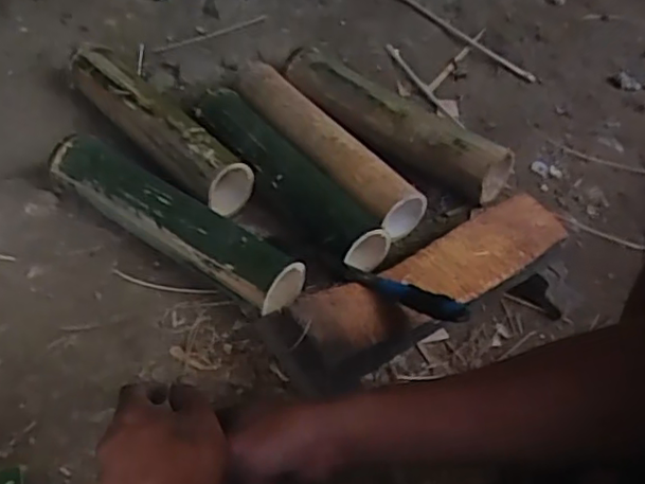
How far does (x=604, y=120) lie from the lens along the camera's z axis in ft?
4.836

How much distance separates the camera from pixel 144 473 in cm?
38.1

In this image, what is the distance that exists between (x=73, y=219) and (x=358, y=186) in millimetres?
482

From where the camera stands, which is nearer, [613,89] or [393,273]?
[393,273]

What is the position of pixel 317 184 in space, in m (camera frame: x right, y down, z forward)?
(-0.009, -0.095, 1.075)

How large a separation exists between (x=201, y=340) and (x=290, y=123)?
0.449m

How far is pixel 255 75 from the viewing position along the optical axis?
1.239 m

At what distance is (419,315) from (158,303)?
1.304 feet

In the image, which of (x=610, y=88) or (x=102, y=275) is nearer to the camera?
(x=102, y=275)

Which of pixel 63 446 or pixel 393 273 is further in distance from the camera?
pixel 393 273

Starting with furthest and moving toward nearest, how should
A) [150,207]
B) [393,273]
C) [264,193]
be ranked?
1. [264,193]
2. [150,207]
3. [393,273]

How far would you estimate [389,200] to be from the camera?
41.46 inches

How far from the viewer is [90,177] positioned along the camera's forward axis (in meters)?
1.033

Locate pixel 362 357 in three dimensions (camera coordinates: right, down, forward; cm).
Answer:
(5.0, 14.2, 79.7)

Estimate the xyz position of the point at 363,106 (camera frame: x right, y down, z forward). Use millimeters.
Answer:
(78, -256, 1225)

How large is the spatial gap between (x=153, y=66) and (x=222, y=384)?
0.844 metres

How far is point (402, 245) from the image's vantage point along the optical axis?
43.82 inches

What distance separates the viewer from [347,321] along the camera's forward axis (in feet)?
2.624

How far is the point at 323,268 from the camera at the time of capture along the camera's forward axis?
988 mm

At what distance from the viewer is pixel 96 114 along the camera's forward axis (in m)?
1.254

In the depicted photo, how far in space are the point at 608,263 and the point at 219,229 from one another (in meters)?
0.640

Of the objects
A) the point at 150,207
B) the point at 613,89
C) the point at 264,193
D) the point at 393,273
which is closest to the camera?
the point at 393,273

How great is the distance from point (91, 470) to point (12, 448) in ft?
0.352
